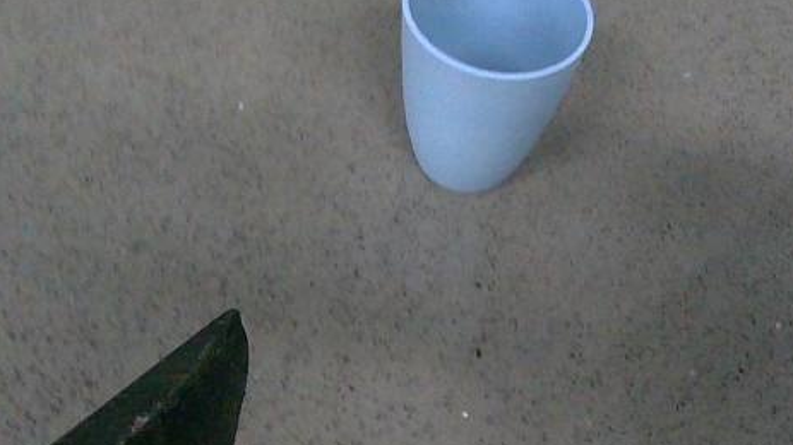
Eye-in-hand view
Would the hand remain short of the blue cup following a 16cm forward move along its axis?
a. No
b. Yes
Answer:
b.
